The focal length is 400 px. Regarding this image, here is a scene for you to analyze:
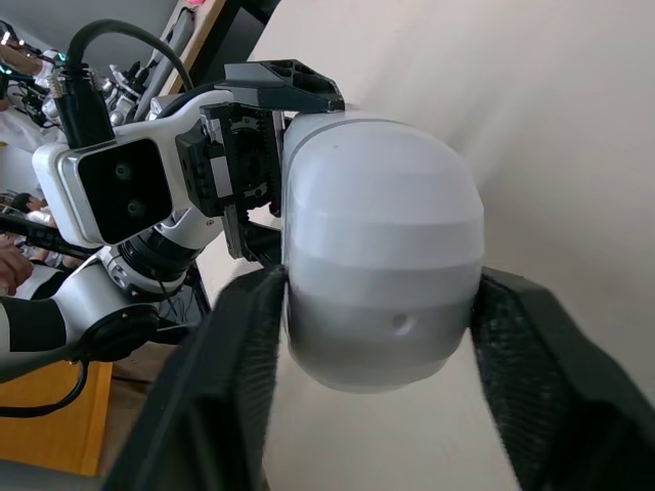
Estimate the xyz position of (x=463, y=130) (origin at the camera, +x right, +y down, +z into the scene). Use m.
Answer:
(0.080, -0.069, 0.235)

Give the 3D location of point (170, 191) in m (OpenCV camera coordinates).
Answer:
(-0.075, -0.026, 0.190)

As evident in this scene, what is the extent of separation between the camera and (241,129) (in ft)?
0.59

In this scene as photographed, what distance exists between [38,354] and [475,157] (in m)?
0.32

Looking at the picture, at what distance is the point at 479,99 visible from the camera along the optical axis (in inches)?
9.23

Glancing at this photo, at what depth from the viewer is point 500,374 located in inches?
3.02

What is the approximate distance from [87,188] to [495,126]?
0.20m

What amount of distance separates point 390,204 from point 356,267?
1.4cm

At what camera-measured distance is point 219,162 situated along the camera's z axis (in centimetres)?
17.9

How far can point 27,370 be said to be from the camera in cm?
28.0

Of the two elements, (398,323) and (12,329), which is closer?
(398,323)

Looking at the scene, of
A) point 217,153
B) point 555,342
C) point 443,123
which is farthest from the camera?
point 443,123

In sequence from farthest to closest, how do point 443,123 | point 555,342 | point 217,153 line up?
point 443,123 → point 217,153 → point 555,342

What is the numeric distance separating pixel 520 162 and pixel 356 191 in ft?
0.48

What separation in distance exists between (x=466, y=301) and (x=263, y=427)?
4.7 centimetres

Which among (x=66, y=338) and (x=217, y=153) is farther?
(x=66, y=338)

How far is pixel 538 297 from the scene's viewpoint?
0.248 ft

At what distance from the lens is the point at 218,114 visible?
174mm

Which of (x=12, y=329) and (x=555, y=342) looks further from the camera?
(x=12, y=329)

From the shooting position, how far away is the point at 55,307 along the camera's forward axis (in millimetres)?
293

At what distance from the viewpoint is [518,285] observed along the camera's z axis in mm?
81

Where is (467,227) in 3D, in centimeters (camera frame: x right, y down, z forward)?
(2.8, -0.4, 8.0)
